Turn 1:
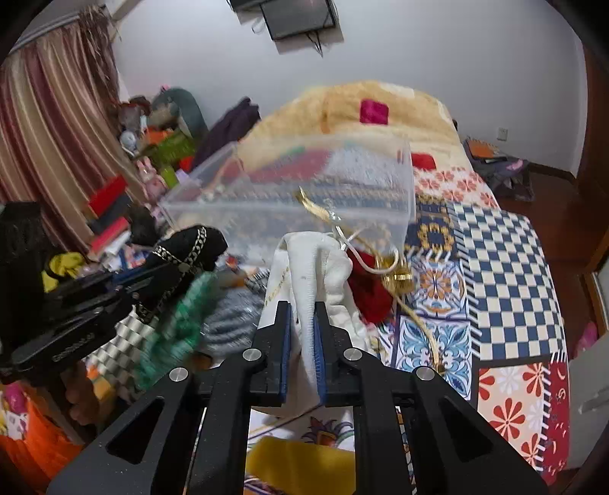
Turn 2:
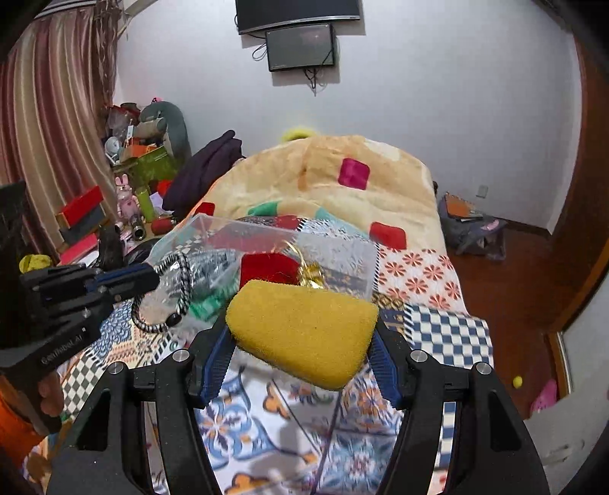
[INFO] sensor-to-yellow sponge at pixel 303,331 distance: 9.0 cm
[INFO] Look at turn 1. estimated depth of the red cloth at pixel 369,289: 16.6 cm
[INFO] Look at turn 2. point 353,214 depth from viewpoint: 54.4 cm
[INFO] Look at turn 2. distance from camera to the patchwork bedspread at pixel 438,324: 25.3 cm
